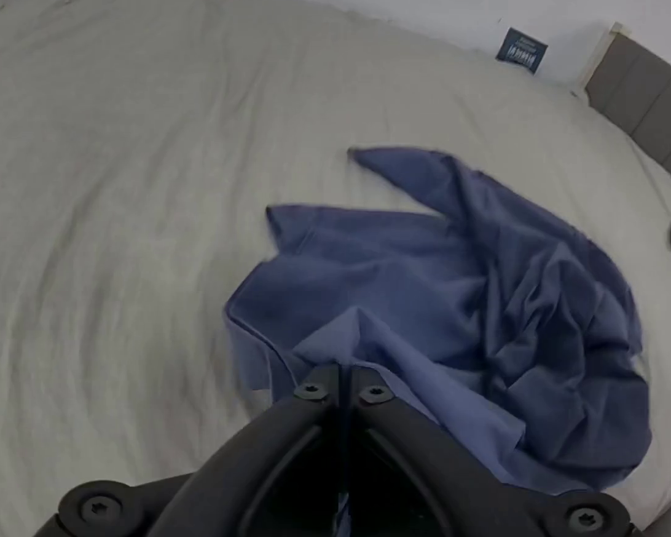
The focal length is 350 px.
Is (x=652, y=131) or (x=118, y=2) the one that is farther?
(x=652, y=131)

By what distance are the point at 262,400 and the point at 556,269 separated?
0.245 metres

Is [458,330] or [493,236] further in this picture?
[493,236]

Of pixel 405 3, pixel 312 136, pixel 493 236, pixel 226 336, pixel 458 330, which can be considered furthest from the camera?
pixel 405 3

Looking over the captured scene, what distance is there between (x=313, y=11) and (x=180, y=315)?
2.637 feet

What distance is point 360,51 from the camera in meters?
0.561

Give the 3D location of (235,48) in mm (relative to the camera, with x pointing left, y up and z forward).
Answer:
(156, 323, 439)

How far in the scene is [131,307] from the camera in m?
0.206

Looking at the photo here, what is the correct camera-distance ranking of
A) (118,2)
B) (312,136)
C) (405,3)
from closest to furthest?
(312,136), (118,2), (405,3)

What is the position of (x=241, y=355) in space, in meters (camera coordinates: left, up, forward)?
(0.057, -0.054, 0.206)

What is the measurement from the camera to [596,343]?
229 millimetres

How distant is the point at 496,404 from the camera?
0.212 m

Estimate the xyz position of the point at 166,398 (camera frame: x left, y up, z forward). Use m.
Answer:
(0.098, -0.079, 0.184)

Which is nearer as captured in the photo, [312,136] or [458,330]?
[458,330]

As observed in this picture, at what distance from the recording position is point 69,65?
326mm

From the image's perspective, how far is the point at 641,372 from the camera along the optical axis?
28.5 centimetres

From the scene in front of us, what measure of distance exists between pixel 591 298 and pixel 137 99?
1.594 feet

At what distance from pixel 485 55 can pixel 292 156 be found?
3.115ft

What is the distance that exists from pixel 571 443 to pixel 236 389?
0.224 meters

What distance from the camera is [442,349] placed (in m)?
0.238

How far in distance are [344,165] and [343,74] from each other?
0.225m

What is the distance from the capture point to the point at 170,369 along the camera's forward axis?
194 mm

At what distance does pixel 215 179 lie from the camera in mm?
283
